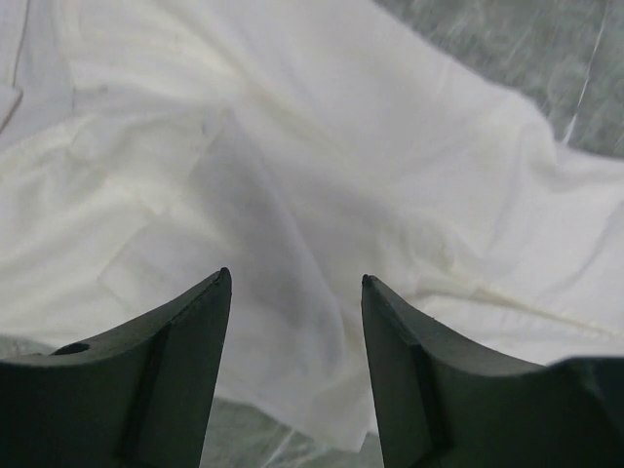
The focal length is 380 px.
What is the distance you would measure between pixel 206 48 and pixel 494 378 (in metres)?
0.204

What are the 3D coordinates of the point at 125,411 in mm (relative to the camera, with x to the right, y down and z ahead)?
(-33, 31, 68)

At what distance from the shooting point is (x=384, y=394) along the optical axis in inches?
4.13

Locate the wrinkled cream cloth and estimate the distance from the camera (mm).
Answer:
[322, 146], 220 mm

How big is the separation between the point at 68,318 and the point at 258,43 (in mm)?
179

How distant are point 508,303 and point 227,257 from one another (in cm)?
19.8

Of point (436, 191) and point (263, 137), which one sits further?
point (436, 191)

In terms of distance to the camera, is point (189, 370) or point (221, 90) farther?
point (221, 90)

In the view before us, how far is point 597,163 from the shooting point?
10.71 inches

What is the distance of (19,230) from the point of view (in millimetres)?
189

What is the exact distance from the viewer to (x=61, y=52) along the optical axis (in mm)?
179

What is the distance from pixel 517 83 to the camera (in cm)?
24.6

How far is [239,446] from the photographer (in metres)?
0.245

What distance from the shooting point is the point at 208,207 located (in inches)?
8.28

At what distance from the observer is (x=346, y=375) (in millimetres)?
244

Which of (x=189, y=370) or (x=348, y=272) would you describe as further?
(x=348, y=272)

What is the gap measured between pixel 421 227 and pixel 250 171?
0.113 metres

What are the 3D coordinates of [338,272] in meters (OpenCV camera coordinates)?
(0.017, 0.022, 0.237)
